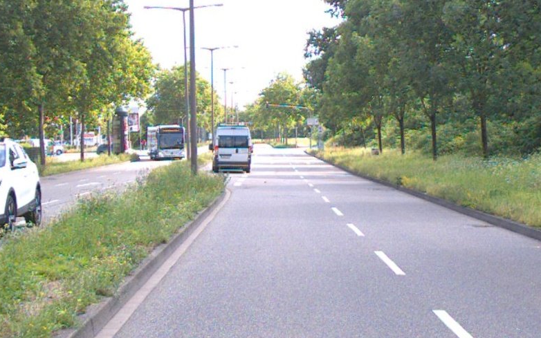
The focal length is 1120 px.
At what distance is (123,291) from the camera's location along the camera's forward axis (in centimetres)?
1065

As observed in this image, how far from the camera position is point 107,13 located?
5938 centimetres

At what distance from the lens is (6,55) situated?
57.6 m

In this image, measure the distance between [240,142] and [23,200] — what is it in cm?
4340

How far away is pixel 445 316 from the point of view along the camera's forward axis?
10.2 m

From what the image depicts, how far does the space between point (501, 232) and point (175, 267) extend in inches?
326

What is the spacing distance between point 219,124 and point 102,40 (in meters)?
10.8

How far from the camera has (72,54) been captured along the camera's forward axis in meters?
58.2

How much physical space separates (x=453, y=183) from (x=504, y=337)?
74.5ft

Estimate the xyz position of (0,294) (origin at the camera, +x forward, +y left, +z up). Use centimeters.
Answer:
(946, 227, -100)

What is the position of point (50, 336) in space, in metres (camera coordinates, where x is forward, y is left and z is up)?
(7.98, 1.56, -1.13)

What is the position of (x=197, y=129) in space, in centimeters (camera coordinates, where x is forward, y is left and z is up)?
(3991, 259, 135)

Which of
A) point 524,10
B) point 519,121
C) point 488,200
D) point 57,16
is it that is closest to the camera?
point 488,200

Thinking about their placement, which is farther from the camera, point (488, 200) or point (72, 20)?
point (72, 20)

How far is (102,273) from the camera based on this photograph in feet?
34.6

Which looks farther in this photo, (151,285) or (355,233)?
(355,233)

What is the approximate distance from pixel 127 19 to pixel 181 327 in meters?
63.0

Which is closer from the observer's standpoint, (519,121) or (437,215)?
(437,215)

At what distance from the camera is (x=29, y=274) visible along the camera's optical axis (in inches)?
390

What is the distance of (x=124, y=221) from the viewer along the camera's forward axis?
16967 mm

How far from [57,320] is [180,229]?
31.8 ft

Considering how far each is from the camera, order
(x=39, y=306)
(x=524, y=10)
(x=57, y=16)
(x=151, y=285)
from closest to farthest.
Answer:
(x=39, y=306) < (x=151, y=285) < (x=524, y=10) < (x=57, y=16)

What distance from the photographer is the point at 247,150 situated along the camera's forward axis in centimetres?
6300
